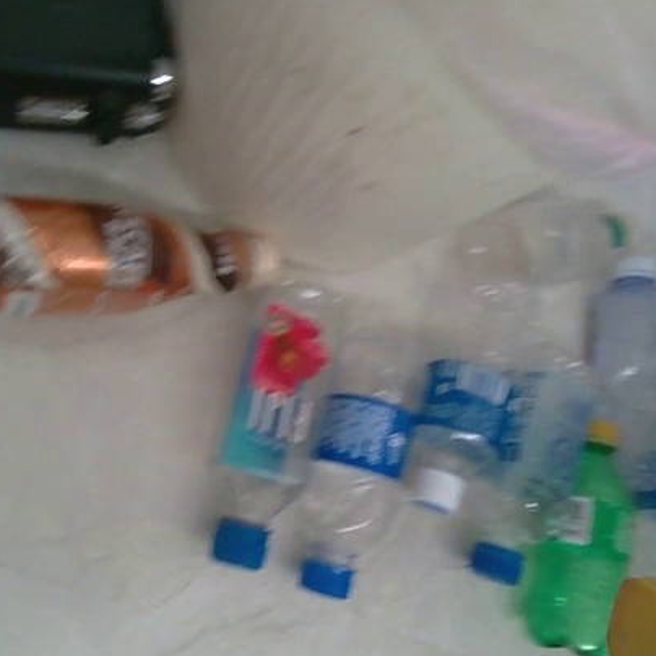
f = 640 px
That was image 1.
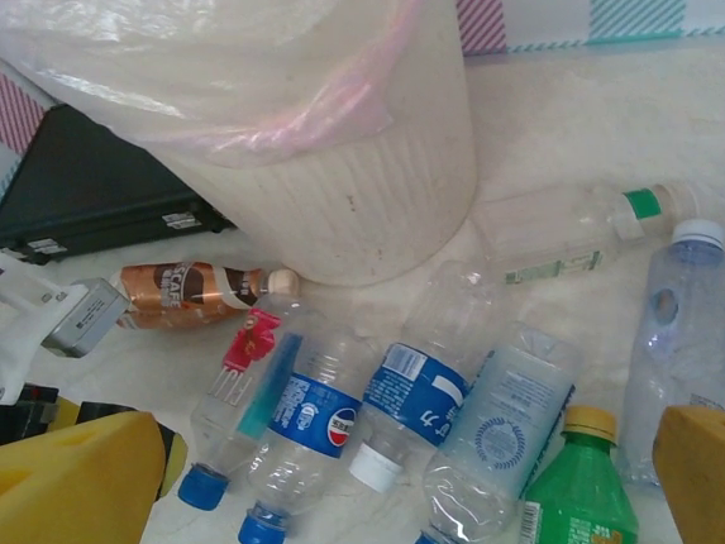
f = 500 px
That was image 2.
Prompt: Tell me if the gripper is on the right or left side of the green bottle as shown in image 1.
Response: left

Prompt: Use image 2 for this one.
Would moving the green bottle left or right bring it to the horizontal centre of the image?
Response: left

